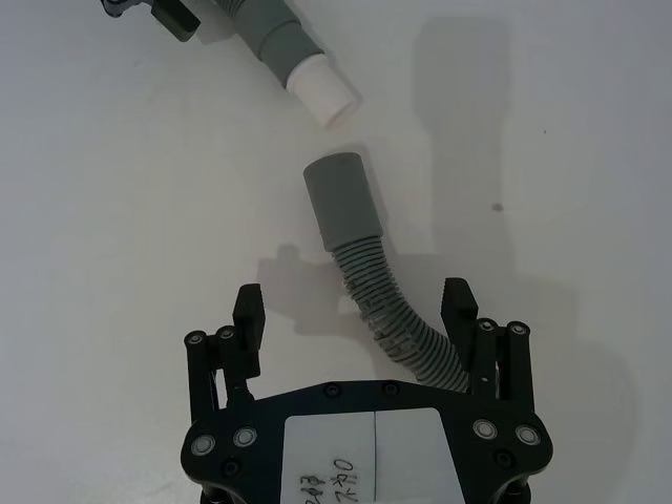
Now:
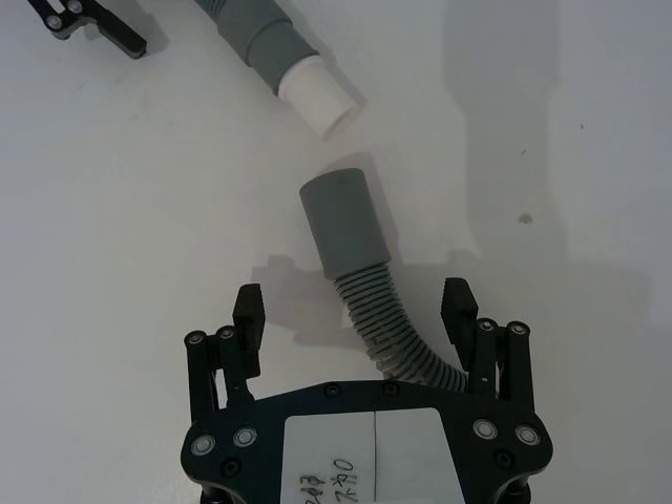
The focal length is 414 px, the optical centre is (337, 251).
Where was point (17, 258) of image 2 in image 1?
[23, 226]
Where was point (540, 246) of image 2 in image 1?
[510, 229]
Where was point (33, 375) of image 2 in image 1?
[34, 339]
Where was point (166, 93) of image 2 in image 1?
[181, 79]
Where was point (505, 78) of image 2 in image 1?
[484, 85]
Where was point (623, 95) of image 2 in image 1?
[579, 106]
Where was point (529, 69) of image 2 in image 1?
[504, 80]
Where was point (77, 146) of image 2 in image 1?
[90, 122]
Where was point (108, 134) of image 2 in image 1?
[122, 113]
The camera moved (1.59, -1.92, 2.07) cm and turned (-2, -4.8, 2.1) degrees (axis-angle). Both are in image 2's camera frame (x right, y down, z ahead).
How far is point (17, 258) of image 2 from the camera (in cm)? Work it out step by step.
Match in image 1: (23, 226)
Lens distortion: small
Corrected for the turn = (23, 226) rotated by (2, 4.8, -2.1) degrees = (73, 224)
Parallax in x = 73 - 17 = 56 px
Pixels from centre = 73 - 337 = -264 px
Depth = (focal length * move right - pixels from centre * move ahead) / parallax = (414 * 1.59 - (-264) * 2.07) / 56 = (658.26 - (-546.48)) / 56 = 1204.74 / 56 = 21.5 cm
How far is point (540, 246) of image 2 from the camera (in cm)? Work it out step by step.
Match in image 1: (510, 229)
Lens distortion: small
Corrected for the turn = (510, 229) rotated by (2, 4.8, -2.1) degrees = (552, 206)
Parallax in y = 206 - 246 = -40 px
Pixels from centre = 206 - 251 = -45 px
Depth = (focal length * move down - pixels from centre * move ahead) / parallax = (414 * (-1.92) - (-45) * 2.07) / (-40) = (-794.88 - (-93.15)) / (-40) = -701.73 / (-40) = 17.5 cm
